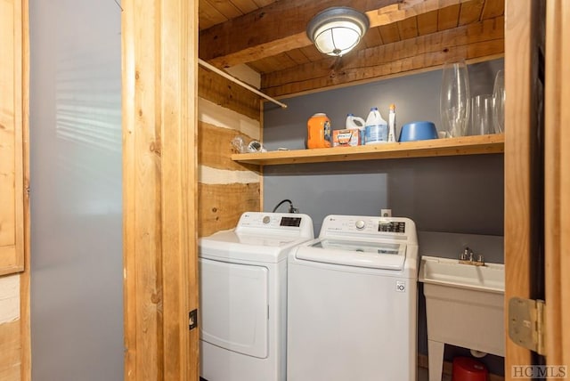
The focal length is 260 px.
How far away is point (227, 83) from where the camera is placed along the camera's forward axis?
7.05ft

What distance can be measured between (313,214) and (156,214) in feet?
5.45

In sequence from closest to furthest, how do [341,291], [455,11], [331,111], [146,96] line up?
[146,96], [341,291], [455,11], [331,111]

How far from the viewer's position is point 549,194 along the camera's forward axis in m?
0.41

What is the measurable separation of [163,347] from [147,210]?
39cm

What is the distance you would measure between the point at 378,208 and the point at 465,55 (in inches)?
47.2

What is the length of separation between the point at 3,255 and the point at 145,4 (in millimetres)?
814

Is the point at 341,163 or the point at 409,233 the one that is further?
the point at 341,163

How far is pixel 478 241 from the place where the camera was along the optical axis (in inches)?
66.7

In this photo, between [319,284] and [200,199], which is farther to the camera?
[200,199]

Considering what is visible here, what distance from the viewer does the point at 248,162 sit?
92.5 inches

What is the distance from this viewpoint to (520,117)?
0.46 metres

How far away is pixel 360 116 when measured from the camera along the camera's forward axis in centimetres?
211

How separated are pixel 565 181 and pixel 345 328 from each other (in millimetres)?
1209

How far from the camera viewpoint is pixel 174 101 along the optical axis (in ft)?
2.43

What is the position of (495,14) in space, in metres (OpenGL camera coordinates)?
(1.33, 1.11, -1.64)

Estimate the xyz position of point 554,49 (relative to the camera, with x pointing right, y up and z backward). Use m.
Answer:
(0.42, 0.22, -0.40)

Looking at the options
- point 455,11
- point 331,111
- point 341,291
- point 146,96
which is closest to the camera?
point 146,96

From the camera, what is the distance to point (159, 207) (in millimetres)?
727

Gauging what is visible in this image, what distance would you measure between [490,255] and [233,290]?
161cm

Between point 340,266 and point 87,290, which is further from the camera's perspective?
point 340,266

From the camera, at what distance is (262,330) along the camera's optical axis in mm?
1455

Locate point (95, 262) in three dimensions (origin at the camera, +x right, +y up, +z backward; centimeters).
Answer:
(-56, -21, -77)
